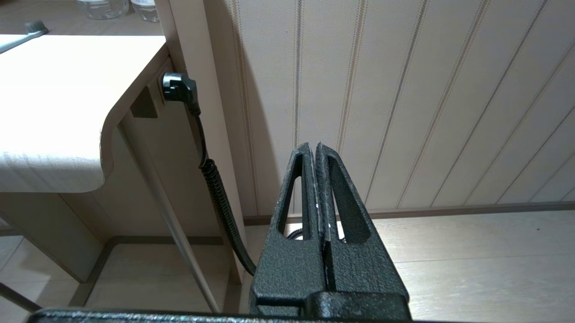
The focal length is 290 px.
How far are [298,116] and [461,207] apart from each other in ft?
1.969

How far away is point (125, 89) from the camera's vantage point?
0.270 m

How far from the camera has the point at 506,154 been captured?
0.743 metres

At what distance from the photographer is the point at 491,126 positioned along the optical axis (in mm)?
682

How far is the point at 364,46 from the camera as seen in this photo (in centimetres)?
56.4

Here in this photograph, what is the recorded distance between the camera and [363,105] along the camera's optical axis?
65.3 centimetres

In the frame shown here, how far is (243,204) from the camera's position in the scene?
2.943 ft

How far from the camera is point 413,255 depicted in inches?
31.17

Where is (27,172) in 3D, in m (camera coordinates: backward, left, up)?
(-0.231, 0.209, -0.009)

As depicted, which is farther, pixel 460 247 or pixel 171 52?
pixel 460 247

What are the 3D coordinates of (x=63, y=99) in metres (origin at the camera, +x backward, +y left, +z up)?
(-0.264, 0.206, 0.057)

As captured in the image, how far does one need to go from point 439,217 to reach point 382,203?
172mm

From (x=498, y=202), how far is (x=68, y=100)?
105.1 cm

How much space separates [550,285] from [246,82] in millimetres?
882

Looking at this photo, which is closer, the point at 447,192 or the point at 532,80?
the point at 532,80

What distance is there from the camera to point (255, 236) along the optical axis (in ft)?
3.122

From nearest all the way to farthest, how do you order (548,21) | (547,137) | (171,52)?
(171,52)
(548,21)
(547,137)

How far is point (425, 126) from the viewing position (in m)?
0.686

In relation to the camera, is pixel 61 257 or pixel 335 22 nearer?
pixel 335 22

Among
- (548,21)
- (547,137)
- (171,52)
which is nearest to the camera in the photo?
(171,52)

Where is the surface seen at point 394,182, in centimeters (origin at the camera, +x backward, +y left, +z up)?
(-81.9, -29.5, -5.8)

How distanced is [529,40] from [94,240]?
1.169 meters

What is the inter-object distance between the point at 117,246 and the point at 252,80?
2.304 ft
